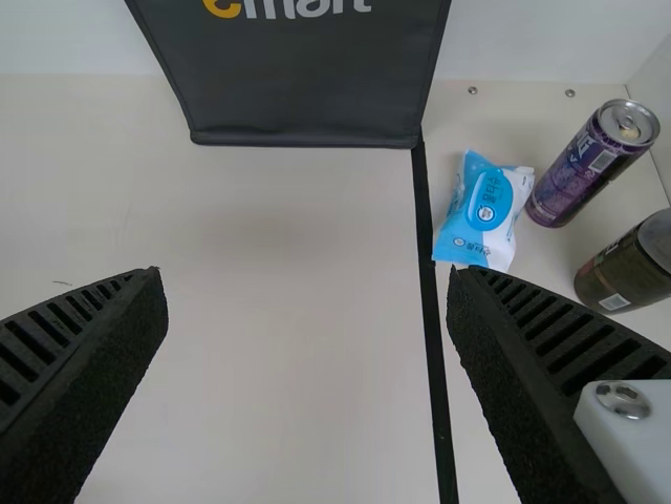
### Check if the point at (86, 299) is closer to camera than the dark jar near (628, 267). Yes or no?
Yes.

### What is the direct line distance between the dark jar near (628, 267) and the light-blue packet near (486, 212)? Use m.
Best guess: 0.139 m.

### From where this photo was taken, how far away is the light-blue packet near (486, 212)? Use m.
Depth: 0.444 m.

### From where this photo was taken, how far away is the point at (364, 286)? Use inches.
The point at (364, 286) sits about 18.3 in away.

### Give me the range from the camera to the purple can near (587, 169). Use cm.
40.8 cm from the camera.

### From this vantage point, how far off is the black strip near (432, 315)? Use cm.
About 45.2 cm.

